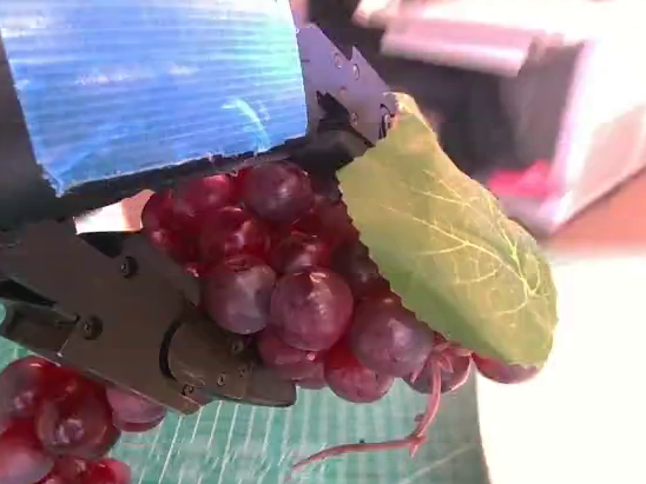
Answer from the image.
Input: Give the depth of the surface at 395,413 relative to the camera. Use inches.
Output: 9.9
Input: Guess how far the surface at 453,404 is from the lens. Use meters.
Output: 0.257
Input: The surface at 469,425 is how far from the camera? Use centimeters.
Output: 24.5
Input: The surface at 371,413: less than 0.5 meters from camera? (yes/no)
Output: Yes.
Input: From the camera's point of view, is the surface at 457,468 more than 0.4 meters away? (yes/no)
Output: No.
